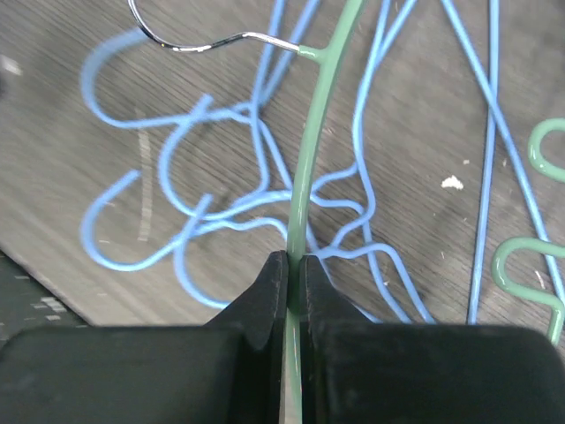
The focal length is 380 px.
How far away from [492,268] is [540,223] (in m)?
0.032

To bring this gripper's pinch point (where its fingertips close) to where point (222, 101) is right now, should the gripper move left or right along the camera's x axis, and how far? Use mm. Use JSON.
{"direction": "left", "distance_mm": 38}

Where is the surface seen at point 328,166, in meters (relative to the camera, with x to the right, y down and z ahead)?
(0.025, -0.025, 0.207)

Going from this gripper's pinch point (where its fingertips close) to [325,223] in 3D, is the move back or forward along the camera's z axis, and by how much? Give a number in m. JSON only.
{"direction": "forward", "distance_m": 0.058}

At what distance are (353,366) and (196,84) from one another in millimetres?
217

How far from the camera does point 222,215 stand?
21.8cm

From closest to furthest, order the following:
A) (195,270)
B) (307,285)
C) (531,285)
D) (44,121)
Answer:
(307,285)
(531,285)
(195,270)
(44,121)

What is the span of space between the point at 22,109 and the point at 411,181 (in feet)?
0.800

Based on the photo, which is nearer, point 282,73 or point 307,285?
point 307,285

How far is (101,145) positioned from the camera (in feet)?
0.778

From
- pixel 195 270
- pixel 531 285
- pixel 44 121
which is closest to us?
pixel 531 285

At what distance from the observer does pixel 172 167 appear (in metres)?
0.227

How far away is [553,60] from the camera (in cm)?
18.1

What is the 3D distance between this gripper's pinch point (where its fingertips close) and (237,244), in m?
0.076

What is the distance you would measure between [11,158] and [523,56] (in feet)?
0.999

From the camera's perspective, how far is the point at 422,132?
0.642 ft

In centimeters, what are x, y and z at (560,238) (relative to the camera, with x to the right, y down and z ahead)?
(13.8, 1.3, 18.2)

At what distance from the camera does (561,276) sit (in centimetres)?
18.1

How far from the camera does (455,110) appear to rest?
19.2 cm

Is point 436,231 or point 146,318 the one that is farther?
point 146,318

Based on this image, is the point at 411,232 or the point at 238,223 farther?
the point at 238,223

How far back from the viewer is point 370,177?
0.202 m

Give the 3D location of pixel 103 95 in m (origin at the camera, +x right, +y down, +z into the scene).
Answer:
(-0.108, -0.070, 0.236)

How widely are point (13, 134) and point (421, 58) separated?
252 millimetres

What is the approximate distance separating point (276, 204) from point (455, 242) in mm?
97

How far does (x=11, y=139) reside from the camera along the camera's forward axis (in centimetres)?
25.2

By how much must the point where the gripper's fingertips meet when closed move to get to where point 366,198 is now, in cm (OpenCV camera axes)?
(4.1, -2.7, 5.3)
